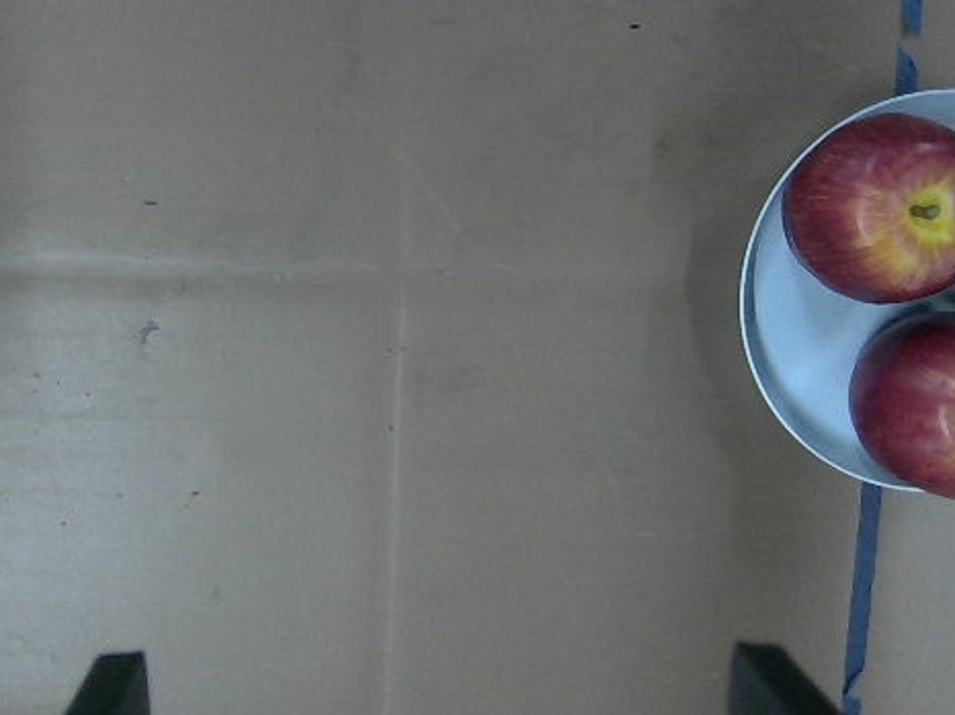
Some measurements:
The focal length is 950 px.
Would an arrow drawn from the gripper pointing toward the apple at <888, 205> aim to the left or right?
Right
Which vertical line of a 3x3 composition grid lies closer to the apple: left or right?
Right
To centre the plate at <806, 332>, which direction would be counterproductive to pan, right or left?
Left
